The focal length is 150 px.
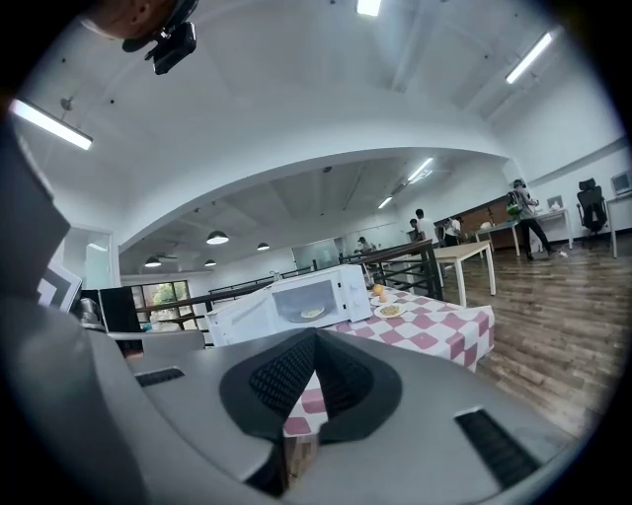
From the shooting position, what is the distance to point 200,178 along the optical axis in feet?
4.648

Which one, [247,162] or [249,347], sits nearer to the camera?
[249,347]

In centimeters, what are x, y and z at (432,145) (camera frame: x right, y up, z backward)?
(156.3, 142.0, -144.7)

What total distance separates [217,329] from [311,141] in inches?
72.74

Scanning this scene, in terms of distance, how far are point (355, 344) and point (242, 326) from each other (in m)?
0.410

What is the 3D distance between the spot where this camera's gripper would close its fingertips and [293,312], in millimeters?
679

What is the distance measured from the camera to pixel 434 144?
1447 mm

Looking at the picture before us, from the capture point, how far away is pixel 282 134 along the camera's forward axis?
4.763 ft

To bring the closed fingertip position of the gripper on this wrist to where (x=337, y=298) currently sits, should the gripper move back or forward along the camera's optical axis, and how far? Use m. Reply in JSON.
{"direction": "forward", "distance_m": 0.530}

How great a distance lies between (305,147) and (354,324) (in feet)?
5.644

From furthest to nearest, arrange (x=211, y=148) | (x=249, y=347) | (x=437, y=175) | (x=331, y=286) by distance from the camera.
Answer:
1. (x=437, y=175)
2. (x=211, y=148)
3. (x=331, y=286)
4. (x=249, y=347)

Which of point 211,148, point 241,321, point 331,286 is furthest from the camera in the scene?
point 211,148

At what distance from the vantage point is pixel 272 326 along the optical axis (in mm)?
562

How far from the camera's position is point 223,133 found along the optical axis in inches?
55.35

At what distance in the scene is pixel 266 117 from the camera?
4.702 feet

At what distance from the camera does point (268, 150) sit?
4.741 feet

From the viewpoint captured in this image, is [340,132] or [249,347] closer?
[249,347]

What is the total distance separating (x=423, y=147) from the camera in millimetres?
1454

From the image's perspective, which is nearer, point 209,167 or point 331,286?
point 331,286

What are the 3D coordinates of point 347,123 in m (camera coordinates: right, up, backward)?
(0.377, 1.550, -1.470)

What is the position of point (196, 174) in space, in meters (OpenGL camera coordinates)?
(-1.478, 0.942, -1.412)

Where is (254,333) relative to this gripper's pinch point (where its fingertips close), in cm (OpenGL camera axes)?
(-19.0, -21.3, -31.0)

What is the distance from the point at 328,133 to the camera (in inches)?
57.57

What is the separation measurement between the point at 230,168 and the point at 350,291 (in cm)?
178.1

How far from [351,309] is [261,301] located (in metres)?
0.371

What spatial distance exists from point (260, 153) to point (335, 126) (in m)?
0.942

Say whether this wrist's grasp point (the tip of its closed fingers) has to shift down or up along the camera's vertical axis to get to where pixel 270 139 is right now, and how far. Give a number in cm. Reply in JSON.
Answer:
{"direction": "up", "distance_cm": 134.0}
